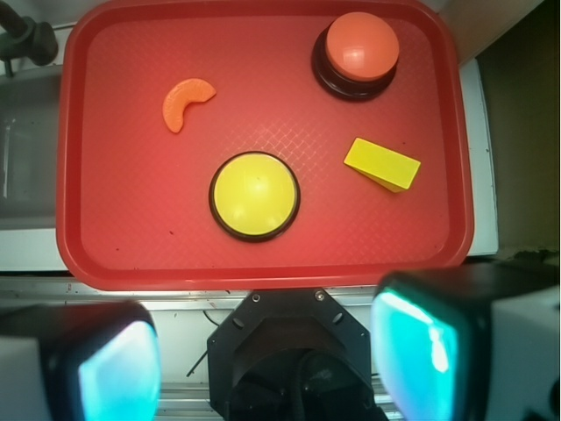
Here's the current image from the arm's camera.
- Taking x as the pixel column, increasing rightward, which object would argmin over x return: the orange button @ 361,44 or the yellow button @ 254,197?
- The yellow button
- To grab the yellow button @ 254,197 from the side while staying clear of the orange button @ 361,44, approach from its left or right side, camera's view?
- Left
